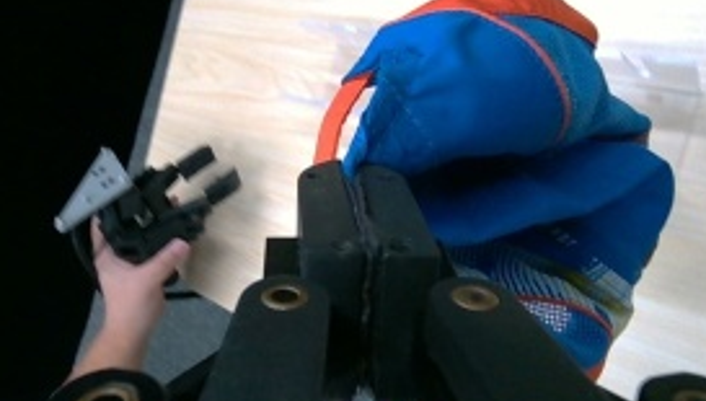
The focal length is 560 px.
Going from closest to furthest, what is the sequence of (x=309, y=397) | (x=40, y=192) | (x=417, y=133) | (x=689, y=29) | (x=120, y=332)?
(x=309, y=397), (x=417, y=133), (x=689, y=29), (x=120, y=332), (x=40, y=192)

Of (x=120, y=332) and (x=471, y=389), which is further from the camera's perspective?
(x=120, y=332)

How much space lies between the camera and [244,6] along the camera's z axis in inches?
23.90

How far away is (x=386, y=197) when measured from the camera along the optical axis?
9.7 centimetres

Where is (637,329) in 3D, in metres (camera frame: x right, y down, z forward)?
(0.184, 0.084, 0.391)

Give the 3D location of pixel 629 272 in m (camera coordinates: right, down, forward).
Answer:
(0.080, 0.021, 0.175)

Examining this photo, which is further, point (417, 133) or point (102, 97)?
point (102, 97)

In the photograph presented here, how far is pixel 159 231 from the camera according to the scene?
0.50 meters

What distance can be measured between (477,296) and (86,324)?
1.57m

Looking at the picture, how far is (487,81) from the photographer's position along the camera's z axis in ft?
0.39

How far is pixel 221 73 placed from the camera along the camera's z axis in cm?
62.3

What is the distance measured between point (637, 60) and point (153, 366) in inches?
57.37

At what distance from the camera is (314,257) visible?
8.3 centimetres

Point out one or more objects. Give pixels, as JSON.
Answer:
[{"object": "cap", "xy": [510, 133]}]

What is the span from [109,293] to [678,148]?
1.558 feet

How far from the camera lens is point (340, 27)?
0.53 meters

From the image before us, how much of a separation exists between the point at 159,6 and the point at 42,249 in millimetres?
653

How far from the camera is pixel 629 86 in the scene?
397mm
